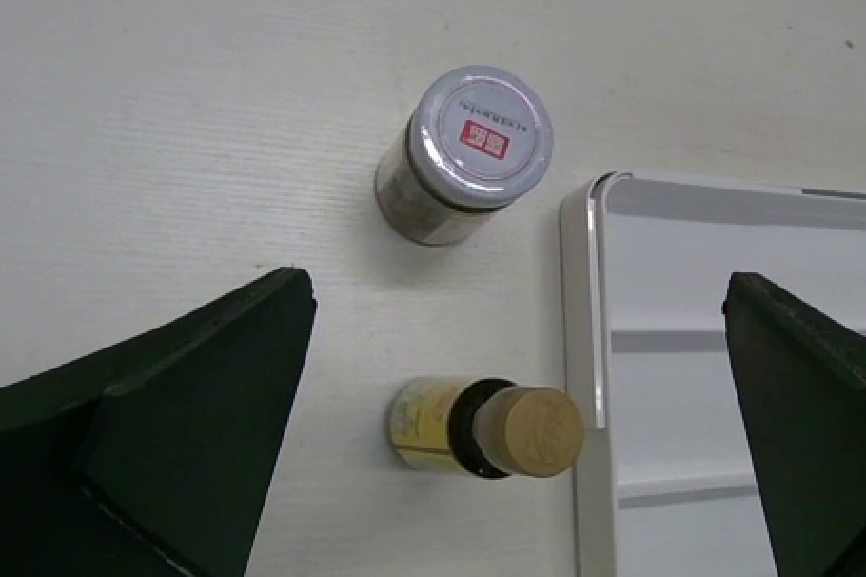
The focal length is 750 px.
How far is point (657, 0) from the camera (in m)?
0.495
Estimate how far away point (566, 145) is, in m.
0.441
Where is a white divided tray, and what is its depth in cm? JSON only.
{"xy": [676, 568], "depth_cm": 39.6}
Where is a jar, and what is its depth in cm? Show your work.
Location: (472, 147)
Opposite edges: (415, 110), (509, 204)
Apparent size = √((509 − 415)² + (204 − 110)²) = 133 px
True size ≈ 5.6 cm
Depth = focal length × true size / apparent size = 750 × 5.6 / 133 = 31.6 cm
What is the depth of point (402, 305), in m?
0.381
